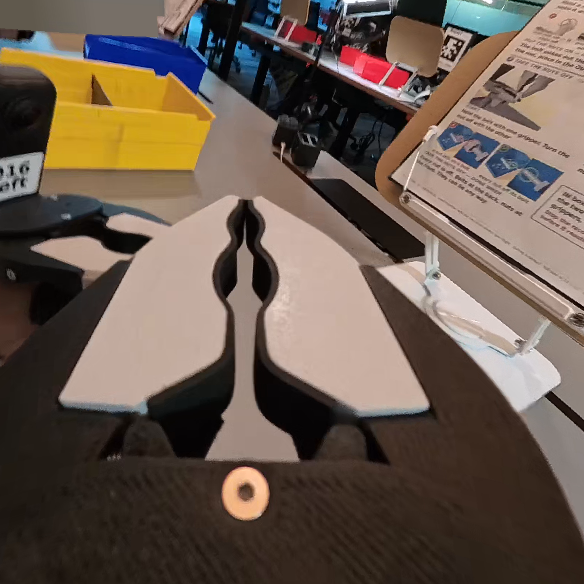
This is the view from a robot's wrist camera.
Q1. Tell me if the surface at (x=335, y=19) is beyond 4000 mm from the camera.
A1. no

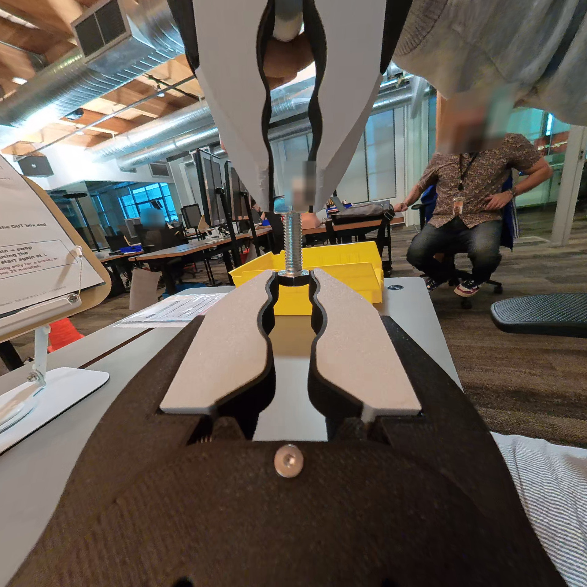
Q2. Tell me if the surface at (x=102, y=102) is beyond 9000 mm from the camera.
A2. no

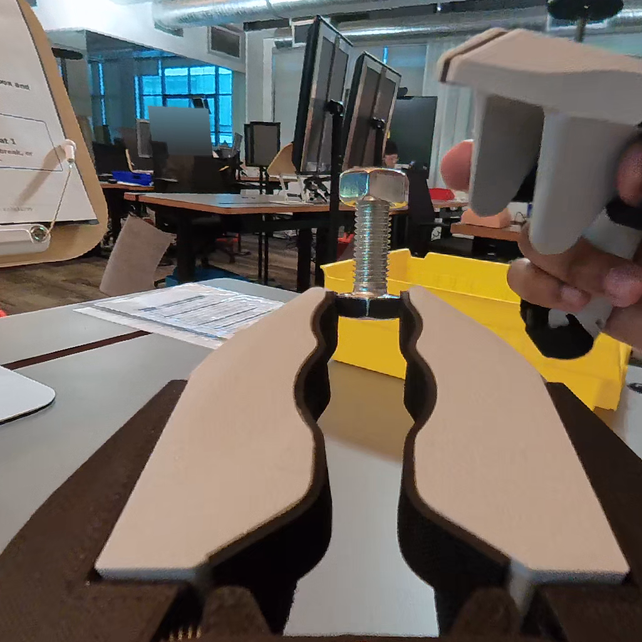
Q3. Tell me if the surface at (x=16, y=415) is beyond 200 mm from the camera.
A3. yes

